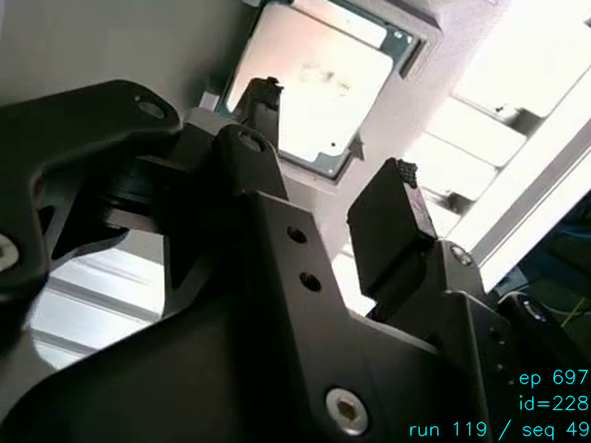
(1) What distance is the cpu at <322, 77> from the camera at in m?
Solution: Roughly 0.170 m.
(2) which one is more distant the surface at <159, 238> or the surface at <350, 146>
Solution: Probably the surface at <159, 238>.
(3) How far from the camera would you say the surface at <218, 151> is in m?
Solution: Around 0.115 m.
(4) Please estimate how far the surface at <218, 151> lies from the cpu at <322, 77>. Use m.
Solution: That's roughly 0.067 m.
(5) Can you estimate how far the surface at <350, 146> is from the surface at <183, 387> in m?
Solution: Close to 0.135 m.
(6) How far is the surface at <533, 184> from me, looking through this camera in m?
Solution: Around 0.219 m.
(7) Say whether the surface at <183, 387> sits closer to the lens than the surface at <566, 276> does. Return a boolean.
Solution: true
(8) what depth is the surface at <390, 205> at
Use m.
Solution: Looks like 0.151 m.
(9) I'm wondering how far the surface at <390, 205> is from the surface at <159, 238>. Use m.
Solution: 0.115 m or so.
